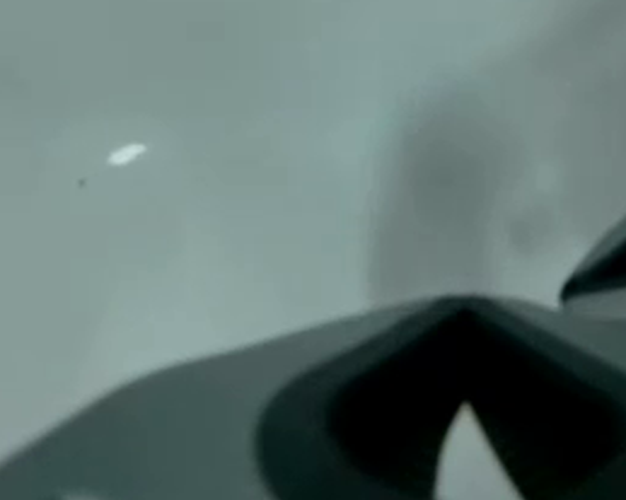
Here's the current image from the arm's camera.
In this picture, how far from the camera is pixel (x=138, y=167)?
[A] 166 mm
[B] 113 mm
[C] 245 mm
C
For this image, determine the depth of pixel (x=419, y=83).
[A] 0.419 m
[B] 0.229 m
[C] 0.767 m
B
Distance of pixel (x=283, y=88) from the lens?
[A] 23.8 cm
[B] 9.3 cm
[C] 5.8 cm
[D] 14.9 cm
A
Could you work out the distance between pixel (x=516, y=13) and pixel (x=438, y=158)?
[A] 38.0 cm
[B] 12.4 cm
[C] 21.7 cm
B
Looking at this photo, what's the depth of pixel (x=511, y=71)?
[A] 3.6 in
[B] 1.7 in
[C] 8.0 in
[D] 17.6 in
C
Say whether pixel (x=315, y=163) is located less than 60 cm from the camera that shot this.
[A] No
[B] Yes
B
